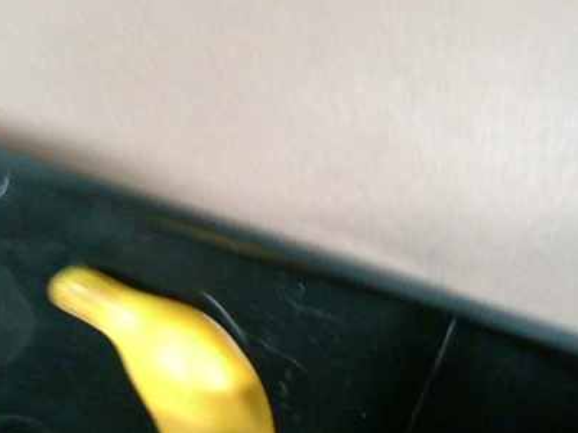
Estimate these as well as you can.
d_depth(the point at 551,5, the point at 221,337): 29 mm
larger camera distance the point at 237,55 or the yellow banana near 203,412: the point at 237,55
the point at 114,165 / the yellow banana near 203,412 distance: 92 mm
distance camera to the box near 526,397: 228 mm
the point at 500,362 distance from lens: 225 mm
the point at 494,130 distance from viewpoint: 218 mm
